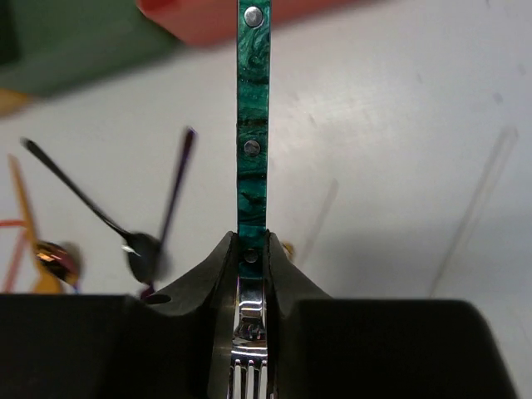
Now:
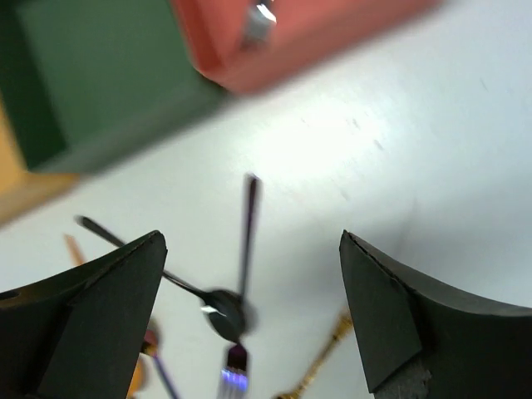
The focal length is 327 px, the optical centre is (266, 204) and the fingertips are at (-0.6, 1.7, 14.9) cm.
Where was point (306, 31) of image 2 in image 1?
out of view
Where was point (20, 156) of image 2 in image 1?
out of view
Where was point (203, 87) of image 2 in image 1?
[147, 28]
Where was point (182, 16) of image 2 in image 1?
out of view
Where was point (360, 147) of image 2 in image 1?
[295, 119]
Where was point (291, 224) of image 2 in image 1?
[218, 182]
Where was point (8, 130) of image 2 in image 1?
out of view
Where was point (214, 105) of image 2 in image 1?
[166, 51]
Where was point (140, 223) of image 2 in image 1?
[81, 155]
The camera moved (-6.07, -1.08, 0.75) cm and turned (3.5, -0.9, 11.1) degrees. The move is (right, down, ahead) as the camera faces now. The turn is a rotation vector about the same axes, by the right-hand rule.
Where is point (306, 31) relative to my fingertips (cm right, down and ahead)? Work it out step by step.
Match in image 1: out of view, so can't triangulate
Depth by eye ≈ 21.0 cm
Right of the camera ≈ 2.6 cm
Down from the camera ≈ -11.3 cm
Offset = (right, down, depth) - fingertips = (2.6, -11.3, 21.0) - (-0.6, 1.7, 14.9) = (3.2, -13.0, 6.1) cm
Is that point where the fingertips would close? no
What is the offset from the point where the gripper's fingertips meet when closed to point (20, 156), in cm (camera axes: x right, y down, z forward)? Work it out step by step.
Match in image 1: out of view, so can't triangulate
Depth by eye ≈ 28.1 cm
Right of the camera ≈ -21.5 cm
Down from the camera ≈ -4.2 cm
Offset = (right, down, depth) - fingertips = (-21.5, -4.2, 28.1) - (-0.6, 1.7, 14.9) = (-20.9, -5.9, 13.2) cm
Is that point where the fingertips would close? no
